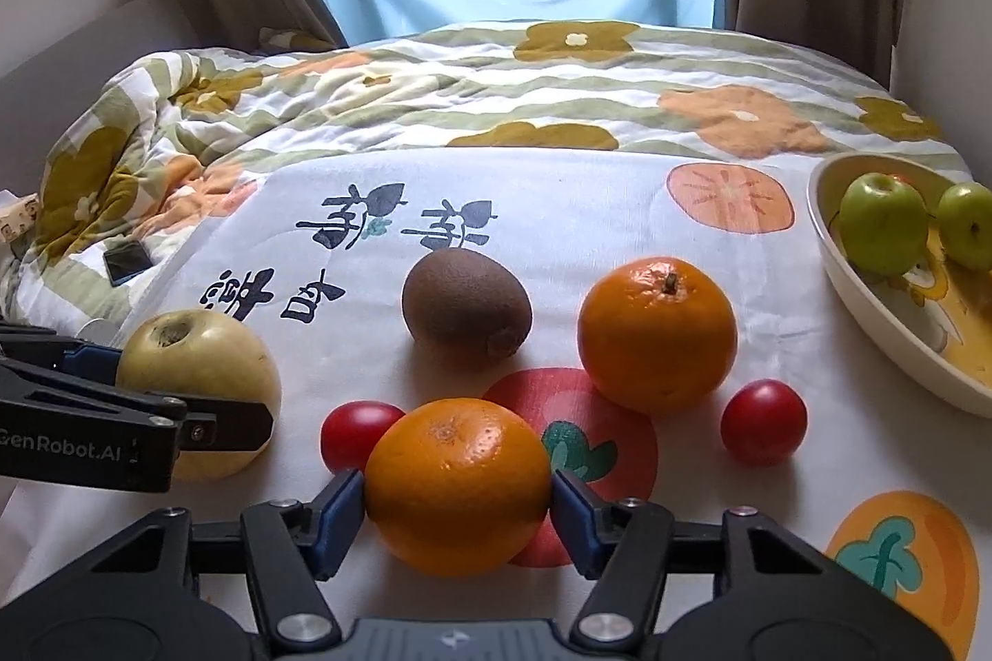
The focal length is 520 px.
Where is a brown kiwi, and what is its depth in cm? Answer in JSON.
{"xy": [466, 307], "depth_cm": 20.1}
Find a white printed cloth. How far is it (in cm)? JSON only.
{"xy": [550, 222], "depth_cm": 27.4}
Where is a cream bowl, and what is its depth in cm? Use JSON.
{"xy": [860, 304], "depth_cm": 16.7}
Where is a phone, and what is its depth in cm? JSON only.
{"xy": [125, 263], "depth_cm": 71.6}
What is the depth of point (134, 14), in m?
1.037
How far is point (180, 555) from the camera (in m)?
0.071
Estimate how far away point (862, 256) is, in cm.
18.7
